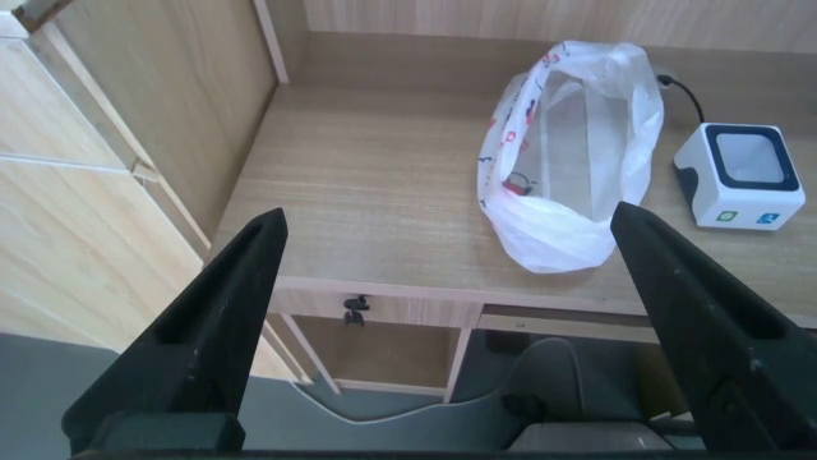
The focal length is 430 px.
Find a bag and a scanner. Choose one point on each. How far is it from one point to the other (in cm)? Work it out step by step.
Bag: pixel (561, 141), depth ≈ 57.9 cm
Scanner: pixel (739, 173), depth ≈ 47.6 cm
Gap in the image plane ≈ 17.5 cm
Depth gap = 57.9 - 47.6 = 10.3 cm
Total distance = √(gap in the image plane² + depth gap²) = √(17.5² + 10.3²) = 20.3 cm
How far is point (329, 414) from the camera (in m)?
1.073
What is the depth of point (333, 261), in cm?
47.9
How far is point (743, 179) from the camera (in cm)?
47.2
